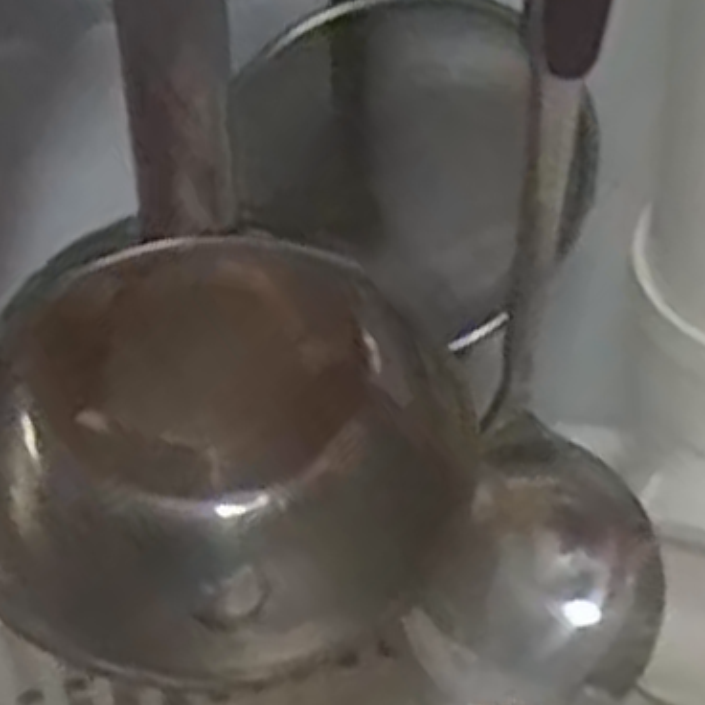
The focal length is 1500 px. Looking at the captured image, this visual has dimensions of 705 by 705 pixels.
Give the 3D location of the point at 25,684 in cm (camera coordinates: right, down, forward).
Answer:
(-14.7, 14.9, 66.9)

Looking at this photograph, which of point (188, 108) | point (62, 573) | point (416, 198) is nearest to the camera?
point (188, 108)

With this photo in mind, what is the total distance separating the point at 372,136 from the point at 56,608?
0.597ft

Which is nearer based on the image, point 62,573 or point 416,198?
point 62,573

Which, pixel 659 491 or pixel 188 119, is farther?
pixel 659 491

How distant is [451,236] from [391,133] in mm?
49

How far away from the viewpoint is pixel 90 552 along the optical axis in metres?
0.465

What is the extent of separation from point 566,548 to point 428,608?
5.1 cm

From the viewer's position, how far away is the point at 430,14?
18.60 inches

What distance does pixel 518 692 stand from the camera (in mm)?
481

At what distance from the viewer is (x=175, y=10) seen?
36.1 centimetres

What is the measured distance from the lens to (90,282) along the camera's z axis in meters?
0.418

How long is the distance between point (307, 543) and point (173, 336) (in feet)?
0.271

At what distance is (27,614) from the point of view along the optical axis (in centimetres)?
46.0

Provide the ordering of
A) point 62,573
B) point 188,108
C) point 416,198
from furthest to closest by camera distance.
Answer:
point 416,198, point 62,573, point 188,108

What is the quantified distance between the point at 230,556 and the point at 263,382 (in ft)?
0.198

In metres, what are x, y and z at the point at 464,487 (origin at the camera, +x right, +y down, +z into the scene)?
(0.033, 0.041, 0.462)

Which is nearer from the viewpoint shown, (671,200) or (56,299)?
(56,299)

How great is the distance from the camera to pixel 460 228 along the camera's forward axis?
0.524 m

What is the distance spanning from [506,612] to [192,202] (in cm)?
16.7

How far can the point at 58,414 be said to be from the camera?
461 mm

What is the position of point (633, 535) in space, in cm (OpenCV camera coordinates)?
(8.9, 5.8, 50.0)

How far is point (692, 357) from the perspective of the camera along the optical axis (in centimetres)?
52.0
